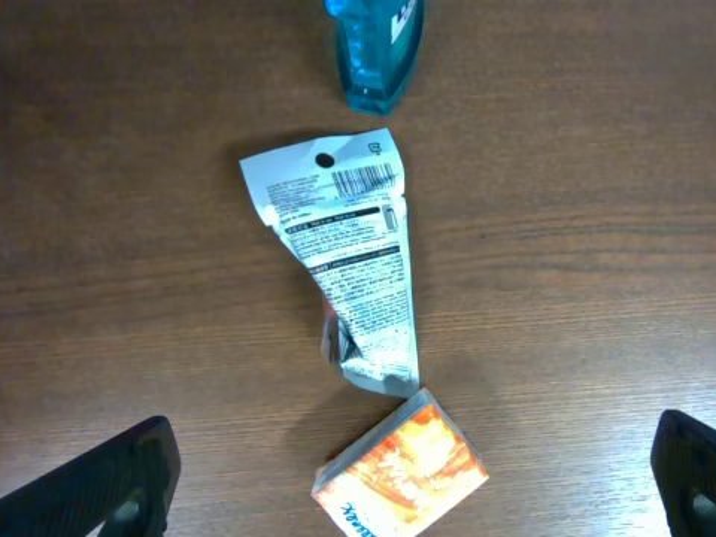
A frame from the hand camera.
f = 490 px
The gripper should point straight at the bottle. How far must it move in each in-plane direction?
left: 1 cm and up: 7 cm
The gripper should point straight at the orange packet. How far must it move in each in-plane direction?
left: 0 cm and down: 12 cm
What's the along-axis gap between the gripper tips and the bottle?
approx. 14 cm
